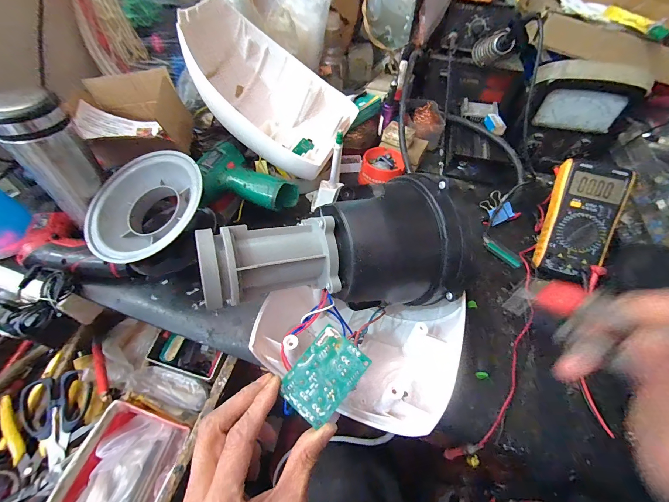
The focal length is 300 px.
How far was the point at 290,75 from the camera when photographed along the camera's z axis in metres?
0.493

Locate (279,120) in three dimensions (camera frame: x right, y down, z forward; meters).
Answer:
(-0.098, -0.234, 0.530)

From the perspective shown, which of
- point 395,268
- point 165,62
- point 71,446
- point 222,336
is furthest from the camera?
point 165,62

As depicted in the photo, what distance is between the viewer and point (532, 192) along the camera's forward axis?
0.606m

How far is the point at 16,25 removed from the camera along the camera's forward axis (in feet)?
1.442

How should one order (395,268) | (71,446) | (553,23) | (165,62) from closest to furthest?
1. (395,268)
2. (71,446)
3. (553,23)
4. (165,62)

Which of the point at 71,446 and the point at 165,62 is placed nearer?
the point at 71,446

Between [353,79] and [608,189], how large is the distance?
495 millimetres

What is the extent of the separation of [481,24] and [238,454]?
2.551 ft

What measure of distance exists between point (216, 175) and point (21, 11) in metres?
0.393

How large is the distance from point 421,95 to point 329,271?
2.018ft

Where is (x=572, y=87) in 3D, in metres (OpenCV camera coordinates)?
(0.411, -0.282, 0.509)

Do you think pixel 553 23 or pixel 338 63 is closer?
pixel 553 23

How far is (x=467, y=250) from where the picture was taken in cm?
27.2

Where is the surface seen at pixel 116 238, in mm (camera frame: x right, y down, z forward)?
(-272, -15, 367)

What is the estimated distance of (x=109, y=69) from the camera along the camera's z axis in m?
0.552

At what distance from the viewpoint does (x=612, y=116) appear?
1.705ft

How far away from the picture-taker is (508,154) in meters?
0.532

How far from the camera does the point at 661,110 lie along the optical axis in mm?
543

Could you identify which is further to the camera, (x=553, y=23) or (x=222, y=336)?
(x=553, y=23)

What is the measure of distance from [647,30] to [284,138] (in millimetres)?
571

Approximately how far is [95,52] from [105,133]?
23.0 centimetres

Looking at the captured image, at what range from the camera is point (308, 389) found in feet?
0.806
